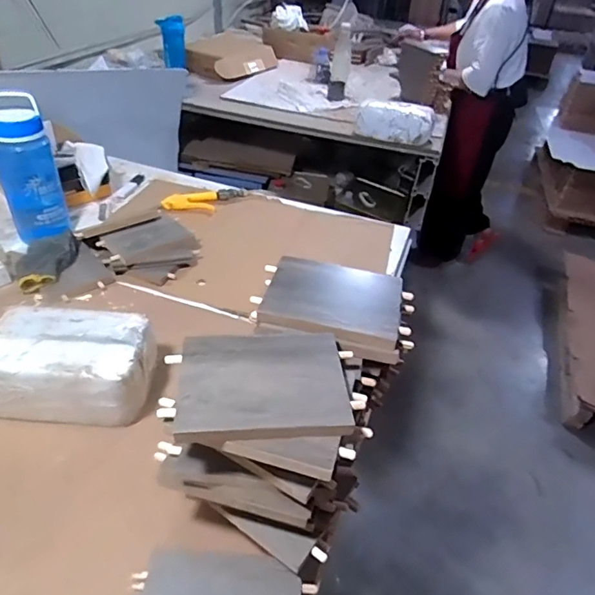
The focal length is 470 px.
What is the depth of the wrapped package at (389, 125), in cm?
154.2
